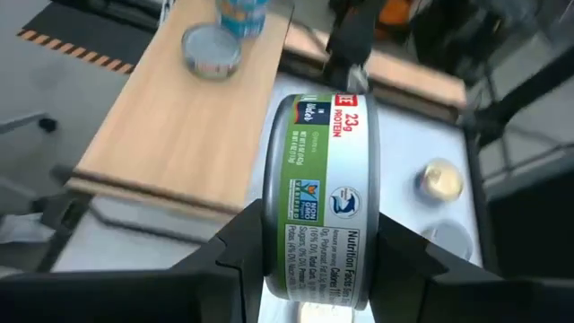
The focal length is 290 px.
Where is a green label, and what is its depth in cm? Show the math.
Pixel: (303, 170)
Opposite edges: (279, 190), (325, 193)
Size in the image = sqrt((325 - 279)^2 + (193 - 190)^2) = 46 px
Actual size ≈ 1.3 cm
Distance = focal length * actual size / size in the image = 290 * 1.3 / 46 = 8.2 cm
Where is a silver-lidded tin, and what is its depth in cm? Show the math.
Pixel: (210, 44)
Opposite edges: (183, 51), (240, 51)
Size in the image = 240 - 183 = 57 px
Actual size ≈ 7.8 cm
Distance = focal length * actual size / size in the image = 290 * 7.8 / 57 = 39.7 cm
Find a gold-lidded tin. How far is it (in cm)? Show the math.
Pixel: (439, 178)
Opposite edges: (425, 166), (457, 198)
Size in the image = sqrt((457 - 425)^2 + (198 - 166)^2) = 45 px
Actual size ≈ 8.8 cm
Distance = focal length * actual size / size in the image = 290 * 8.8 / 45 = 56.7 cm
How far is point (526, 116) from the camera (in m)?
2.198
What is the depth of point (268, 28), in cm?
51.0
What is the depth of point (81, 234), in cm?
43.2
